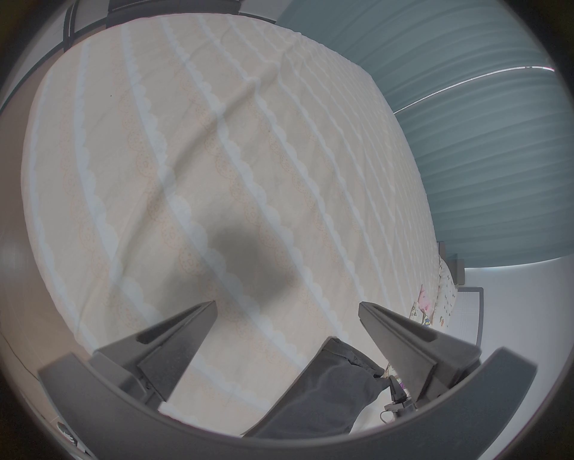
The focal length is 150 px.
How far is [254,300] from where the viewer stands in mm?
147

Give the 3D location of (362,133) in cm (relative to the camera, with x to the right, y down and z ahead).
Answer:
(19.5, -24.5, 33.2)

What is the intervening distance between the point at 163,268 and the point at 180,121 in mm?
144

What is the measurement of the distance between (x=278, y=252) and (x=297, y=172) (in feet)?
0.344

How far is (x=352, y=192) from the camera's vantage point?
263 millimetres

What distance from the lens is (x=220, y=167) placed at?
0.470ft

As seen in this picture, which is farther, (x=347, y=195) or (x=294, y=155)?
(x=347, y=195)

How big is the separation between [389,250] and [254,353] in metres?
0.356

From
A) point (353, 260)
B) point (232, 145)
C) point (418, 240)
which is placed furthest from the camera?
point (418, 240)

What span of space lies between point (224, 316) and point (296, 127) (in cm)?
25.6

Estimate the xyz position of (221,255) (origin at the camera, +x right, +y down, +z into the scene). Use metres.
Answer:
(-0.059, 0.024, 0.136)

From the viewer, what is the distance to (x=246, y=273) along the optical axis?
0.481 ft

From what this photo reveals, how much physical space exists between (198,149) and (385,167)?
0.465 m

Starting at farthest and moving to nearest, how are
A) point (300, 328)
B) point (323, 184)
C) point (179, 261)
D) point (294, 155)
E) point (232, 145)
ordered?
point (323, 184)
point (294, 155)
point (300, 328)
point (232, 145)
point (179, 261)

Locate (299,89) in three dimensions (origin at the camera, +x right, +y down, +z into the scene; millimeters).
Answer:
(25, -257, 225)

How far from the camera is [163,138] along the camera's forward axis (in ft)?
0.366

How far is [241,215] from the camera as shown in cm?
15.1

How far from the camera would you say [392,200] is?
37.9cm

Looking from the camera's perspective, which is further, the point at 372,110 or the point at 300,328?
the point at 372,110

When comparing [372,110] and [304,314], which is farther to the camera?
[372,110]

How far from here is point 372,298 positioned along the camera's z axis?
0.888 ft

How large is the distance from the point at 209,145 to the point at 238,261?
12.0 centimetres

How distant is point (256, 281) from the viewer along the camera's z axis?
0.151m
